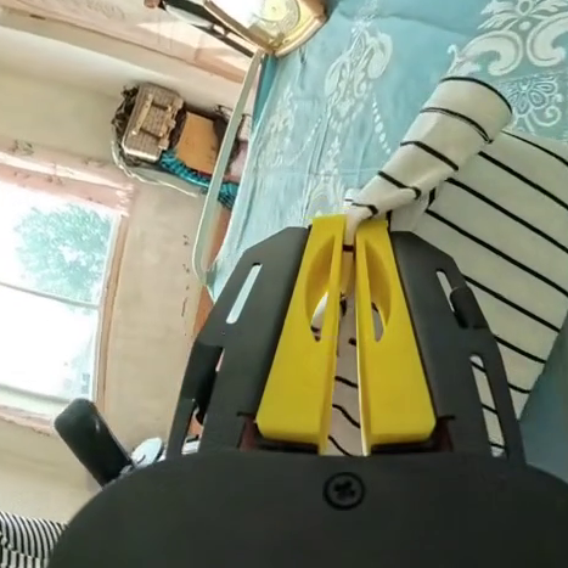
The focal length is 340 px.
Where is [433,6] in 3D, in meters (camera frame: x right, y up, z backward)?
(0.239, 0.462, -0.411)

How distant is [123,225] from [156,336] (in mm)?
1271

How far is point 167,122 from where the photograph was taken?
2471 millimetres

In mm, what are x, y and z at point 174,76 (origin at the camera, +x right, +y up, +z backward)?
(-844, 1449, -2123)

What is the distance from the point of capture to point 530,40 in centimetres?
25.7

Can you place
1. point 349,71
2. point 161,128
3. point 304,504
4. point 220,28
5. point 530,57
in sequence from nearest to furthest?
point 304,504 → point 530,57 → point 349,71 → point 220,28 → point 161,128

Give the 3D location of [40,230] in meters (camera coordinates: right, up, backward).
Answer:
(-2.672, 0.469, -3.227)

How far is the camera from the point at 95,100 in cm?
289.3

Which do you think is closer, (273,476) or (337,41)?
(273,476)

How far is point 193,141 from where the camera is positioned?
2.743m

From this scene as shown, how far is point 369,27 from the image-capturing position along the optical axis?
598 mm

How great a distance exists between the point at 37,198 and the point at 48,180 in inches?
12.16

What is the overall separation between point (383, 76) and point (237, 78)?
2.032 meters

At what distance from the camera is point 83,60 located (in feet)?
6.811

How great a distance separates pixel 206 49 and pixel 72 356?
11.995ft

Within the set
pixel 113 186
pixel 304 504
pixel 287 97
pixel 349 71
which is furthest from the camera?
pixel 113 186

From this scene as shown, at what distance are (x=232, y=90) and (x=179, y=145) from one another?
2.270 ft

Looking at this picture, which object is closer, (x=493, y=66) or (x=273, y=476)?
(x=273, y=476)

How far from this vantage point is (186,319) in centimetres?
387.7

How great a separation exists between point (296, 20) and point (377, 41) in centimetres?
50.1

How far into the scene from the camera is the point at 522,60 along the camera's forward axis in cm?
27.2

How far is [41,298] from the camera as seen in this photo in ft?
11.281

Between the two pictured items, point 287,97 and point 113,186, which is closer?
point 287,97
